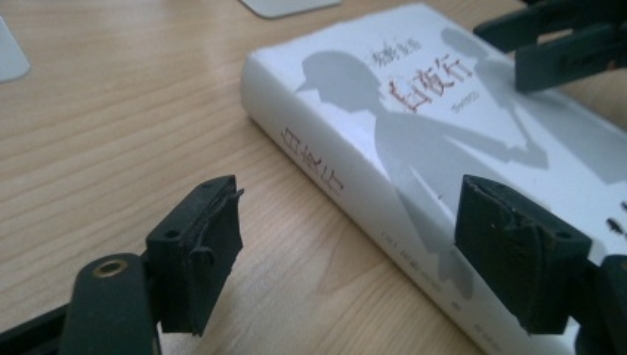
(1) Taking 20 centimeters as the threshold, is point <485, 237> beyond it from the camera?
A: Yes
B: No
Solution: B
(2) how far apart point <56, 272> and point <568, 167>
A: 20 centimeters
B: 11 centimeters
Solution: A
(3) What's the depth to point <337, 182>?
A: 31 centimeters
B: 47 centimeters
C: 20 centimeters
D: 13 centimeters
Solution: D
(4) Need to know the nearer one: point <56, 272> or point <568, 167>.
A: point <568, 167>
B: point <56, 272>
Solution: B
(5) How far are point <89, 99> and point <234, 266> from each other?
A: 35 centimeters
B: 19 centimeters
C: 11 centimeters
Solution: C
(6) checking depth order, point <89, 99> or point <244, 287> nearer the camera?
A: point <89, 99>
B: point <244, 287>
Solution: B
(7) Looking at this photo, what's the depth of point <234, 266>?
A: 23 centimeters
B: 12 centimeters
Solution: B
